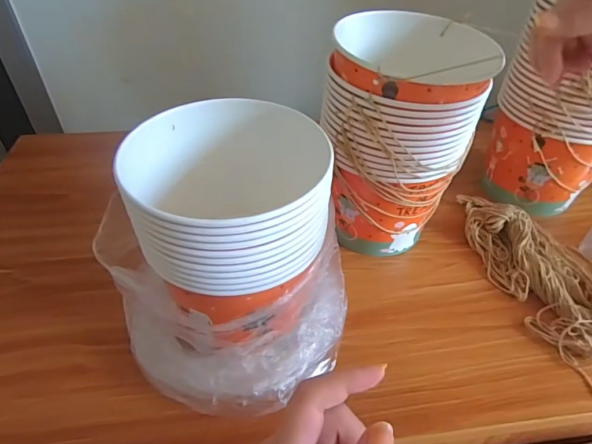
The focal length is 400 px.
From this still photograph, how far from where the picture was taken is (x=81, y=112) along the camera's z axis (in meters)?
0.919

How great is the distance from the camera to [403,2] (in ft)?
2.333

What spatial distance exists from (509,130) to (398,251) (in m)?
0.219

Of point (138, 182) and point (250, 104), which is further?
point (250, 104)

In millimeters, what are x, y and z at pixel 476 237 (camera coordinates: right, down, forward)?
(235, 21, 526)

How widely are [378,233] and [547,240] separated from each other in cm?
22.9

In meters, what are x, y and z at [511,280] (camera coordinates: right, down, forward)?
(0.257, 0.070, 0.483)

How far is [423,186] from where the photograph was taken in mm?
433

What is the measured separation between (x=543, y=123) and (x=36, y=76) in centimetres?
92.4

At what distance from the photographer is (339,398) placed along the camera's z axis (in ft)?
0.697

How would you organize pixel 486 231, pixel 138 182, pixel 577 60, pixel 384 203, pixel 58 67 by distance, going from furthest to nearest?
pixel 58 67
pixel 486 231
pixel 384 203
pixel 577 60
pixel 138 182

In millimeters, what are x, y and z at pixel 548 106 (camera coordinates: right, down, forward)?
(292, -134, 468)

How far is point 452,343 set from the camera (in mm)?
431

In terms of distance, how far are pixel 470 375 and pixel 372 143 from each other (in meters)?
0.252

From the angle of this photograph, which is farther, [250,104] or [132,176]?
[250,104]

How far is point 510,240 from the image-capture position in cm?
51.3

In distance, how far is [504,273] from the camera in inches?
19.32

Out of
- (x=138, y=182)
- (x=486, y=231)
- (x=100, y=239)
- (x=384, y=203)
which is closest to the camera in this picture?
(x=138, y=182)

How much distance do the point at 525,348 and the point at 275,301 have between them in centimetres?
28.7

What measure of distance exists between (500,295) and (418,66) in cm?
28.7

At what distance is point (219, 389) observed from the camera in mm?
360

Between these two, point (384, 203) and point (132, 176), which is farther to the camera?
point (384, 203)

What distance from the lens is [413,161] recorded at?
39.4 cm
